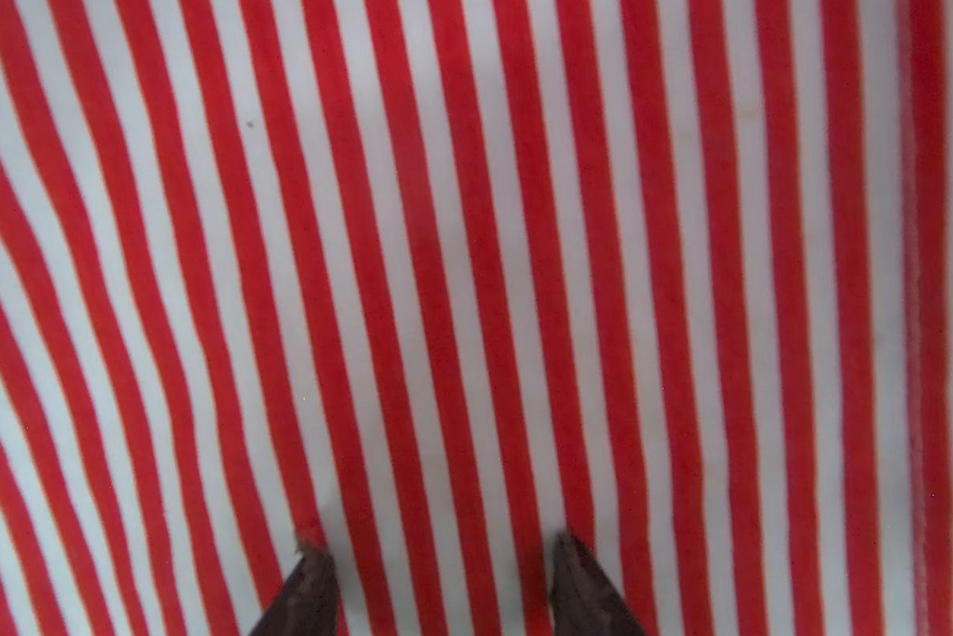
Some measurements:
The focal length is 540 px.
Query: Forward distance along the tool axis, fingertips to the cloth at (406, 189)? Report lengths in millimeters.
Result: 21 millimeters.
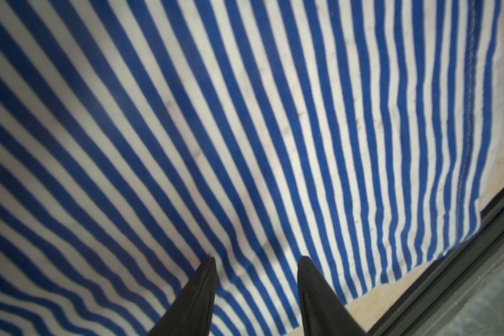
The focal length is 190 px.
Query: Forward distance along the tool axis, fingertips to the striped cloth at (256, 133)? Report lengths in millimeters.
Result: 18 millimeters.
